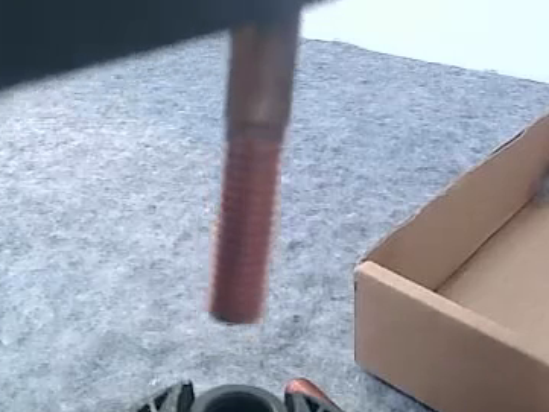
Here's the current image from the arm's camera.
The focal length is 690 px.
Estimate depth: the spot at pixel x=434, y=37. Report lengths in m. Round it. 0.41 meters
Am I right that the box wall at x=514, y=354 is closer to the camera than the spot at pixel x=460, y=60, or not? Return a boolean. True
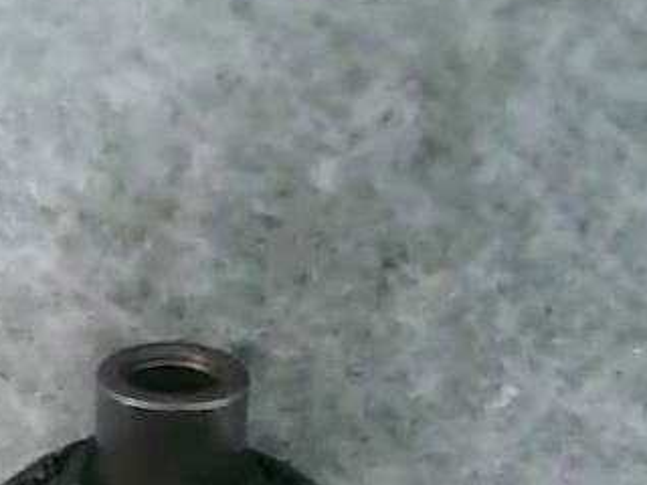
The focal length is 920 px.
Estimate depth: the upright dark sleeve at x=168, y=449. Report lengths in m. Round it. 0.10 meters
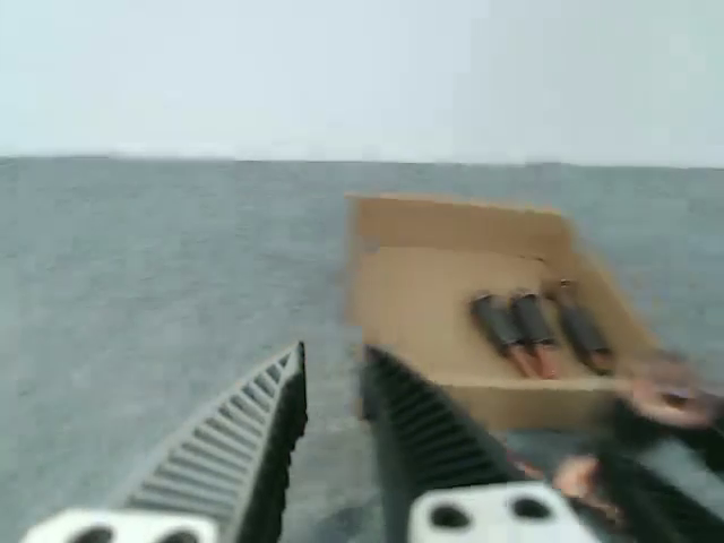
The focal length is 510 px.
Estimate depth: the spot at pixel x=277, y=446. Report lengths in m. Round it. 0.10 meters
